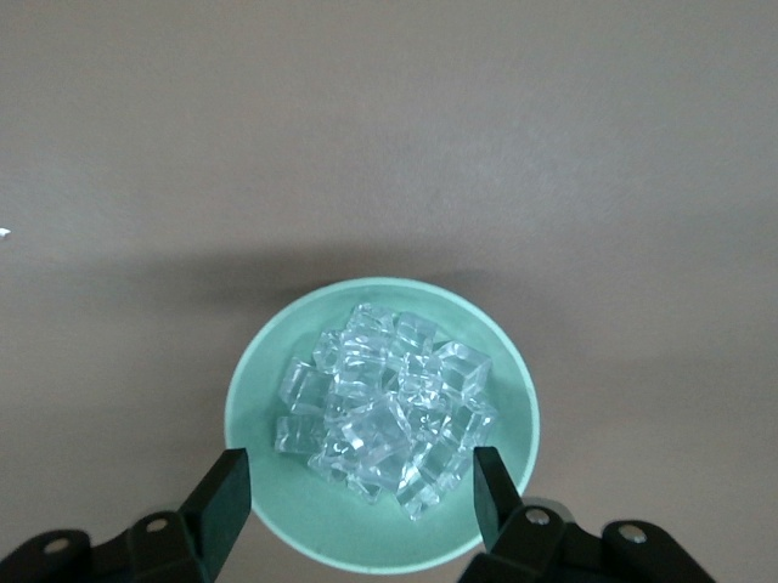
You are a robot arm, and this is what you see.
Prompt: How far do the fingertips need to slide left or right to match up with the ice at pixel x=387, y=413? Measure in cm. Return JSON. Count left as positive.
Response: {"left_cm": -0.9}

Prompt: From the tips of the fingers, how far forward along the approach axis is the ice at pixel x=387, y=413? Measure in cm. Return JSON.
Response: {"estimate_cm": 7.8}

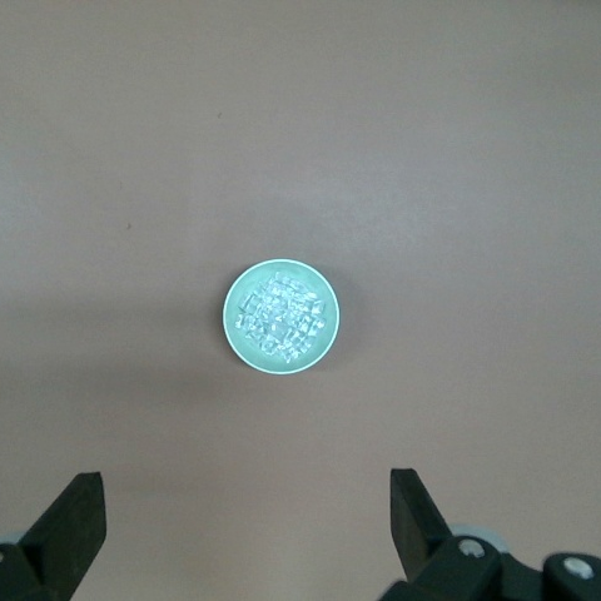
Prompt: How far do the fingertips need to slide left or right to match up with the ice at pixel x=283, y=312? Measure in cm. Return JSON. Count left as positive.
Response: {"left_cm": -2.0}

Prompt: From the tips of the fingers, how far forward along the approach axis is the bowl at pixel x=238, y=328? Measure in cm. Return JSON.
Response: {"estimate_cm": 43.0}

